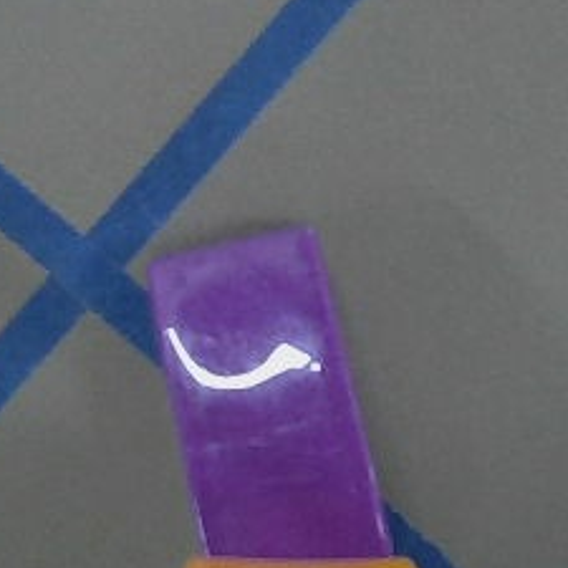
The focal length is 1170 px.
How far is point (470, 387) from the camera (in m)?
0.228
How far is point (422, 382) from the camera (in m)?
0.228
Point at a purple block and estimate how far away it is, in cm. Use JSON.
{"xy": [248, 339], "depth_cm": 20.2}
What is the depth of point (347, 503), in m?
0.199
